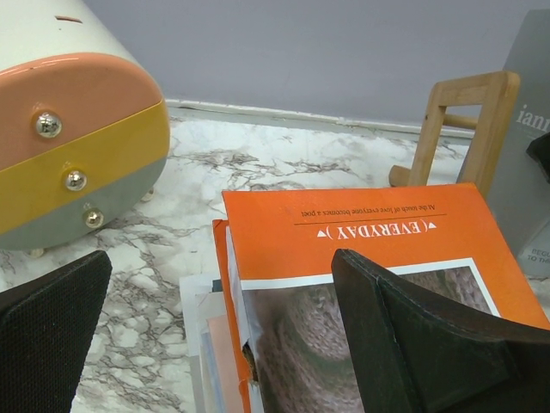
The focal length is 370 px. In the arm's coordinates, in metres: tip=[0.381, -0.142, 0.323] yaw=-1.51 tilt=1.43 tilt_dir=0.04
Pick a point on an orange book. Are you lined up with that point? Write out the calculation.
Orange book: at (421, 228)
Spot straight below the gripper: (210, 321)
Error right in the picture: about 0.123 m
Error up in the picture: about 0.044 m
Picture right, in the arm's axes = (cos(yaw), sin(yaw)) = (cos(-1.51), sin(-1.51)) = (0.061, -0.998)
Picture up, in the arm's axes = (-sin(yaw), cos(yaw)) = (0.998, 0.061)
Move = error right * picture right + error up * picture up = 0.123 * (0.061, -0.998) + 0.044 * (0.998, 0.061) = (0.051, -0.120) m
Target = tip + move = (0.381, -0.142) + (0.051, -0.120) = (0.432, -0.262) m
Distance to move = sqrt(0.051^2 + (-0.120)^2) = 0.130 m
Lined up (within 0.02 m)? 0.130 >= 0.02, so no
